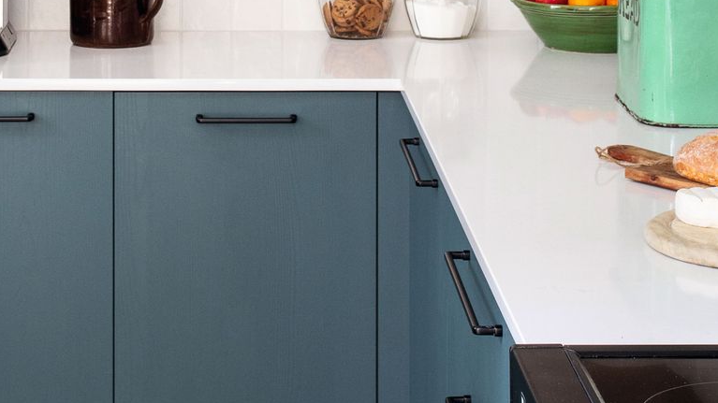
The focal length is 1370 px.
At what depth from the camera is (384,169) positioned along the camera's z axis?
2452 millimetres

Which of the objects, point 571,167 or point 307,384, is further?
point 307,384

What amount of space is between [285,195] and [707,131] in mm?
773

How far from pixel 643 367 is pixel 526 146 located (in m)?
0.85

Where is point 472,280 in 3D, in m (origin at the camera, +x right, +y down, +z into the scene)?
(0.14, 0.09, 1.66)

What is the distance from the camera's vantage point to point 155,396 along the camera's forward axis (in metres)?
2.50

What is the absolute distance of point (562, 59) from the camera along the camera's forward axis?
8.85ft

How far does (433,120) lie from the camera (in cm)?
210

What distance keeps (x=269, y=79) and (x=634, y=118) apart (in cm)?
65

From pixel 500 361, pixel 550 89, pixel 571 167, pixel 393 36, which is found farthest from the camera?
pixel 393 36

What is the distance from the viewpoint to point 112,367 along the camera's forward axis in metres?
2.49

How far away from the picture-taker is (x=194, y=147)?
2418mm

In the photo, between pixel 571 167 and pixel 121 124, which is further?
pixel 121 124

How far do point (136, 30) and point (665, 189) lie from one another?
1.35 meters

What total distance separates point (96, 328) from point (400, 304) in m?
0.55

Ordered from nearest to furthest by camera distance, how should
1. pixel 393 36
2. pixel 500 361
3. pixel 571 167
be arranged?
pixel 500 361, pixel 571 167, pixel 393 36

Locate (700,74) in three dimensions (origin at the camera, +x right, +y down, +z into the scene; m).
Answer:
(0.49, -0.18, 2.02)

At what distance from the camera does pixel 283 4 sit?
9.94 ft

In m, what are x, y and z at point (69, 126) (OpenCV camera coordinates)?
(-0.51, -0.13, 2.39)

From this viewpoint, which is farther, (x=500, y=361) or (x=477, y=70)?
(x=477, y=70)

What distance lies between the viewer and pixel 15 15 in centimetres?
298

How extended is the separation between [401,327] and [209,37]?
0.81 m

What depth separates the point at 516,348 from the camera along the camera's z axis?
1.09 metres
